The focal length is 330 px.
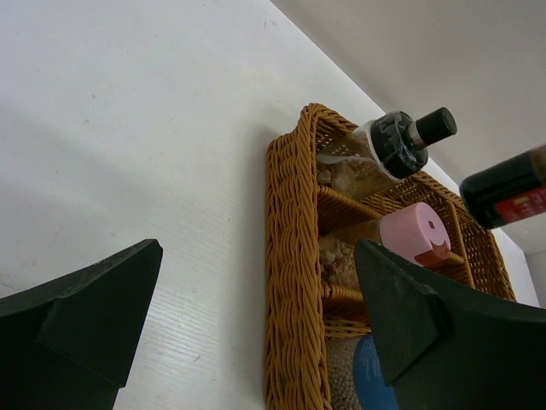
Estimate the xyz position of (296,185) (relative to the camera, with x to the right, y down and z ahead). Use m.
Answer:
(0.025, -0.020, 0.279)

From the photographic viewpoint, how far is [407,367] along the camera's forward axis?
0.312ft

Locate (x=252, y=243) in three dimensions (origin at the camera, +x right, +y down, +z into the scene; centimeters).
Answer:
(-1.3, 3.0, 28.9)

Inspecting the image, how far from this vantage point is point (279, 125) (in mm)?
379

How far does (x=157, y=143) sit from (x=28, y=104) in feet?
0.287

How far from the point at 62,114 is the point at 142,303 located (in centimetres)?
17.1

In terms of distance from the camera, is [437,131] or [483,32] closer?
[437,131]

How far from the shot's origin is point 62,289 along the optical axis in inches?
3.50

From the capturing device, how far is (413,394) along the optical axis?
3.59 inches

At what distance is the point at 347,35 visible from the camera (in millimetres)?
528

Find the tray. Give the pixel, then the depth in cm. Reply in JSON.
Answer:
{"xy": [286, 248], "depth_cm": 27.0}

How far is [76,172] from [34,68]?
82 millimetres

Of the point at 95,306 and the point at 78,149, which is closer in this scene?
the point at 95,306

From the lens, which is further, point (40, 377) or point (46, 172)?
point (46, 172)

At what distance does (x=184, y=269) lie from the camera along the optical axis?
0.793 feet

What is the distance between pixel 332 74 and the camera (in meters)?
0.516

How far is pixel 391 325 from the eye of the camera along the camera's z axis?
107 mm

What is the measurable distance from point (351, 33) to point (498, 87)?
0.259m
